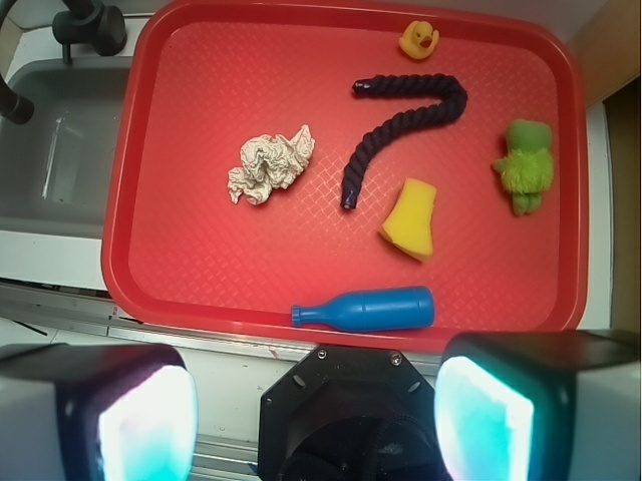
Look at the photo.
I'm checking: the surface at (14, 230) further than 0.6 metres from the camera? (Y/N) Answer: N
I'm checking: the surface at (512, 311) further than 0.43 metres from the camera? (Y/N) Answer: N
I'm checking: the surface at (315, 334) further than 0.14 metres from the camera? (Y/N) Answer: Y
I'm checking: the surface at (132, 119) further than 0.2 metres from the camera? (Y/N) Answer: Y
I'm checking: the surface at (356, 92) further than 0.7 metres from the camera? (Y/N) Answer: N
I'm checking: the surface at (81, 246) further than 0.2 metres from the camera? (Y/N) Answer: Y
